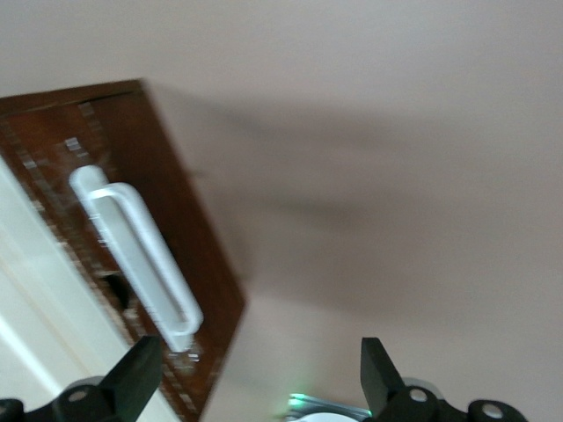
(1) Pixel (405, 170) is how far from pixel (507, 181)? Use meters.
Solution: 0.116
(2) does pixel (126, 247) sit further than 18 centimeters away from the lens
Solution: Yes.
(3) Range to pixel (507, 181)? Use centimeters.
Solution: 39.5
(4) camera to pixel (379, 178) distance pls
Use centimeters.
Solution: 42.1
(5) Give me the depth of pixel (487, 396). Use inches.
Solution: 21.9
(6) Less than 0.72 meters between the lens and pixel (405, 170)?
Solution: Yes.
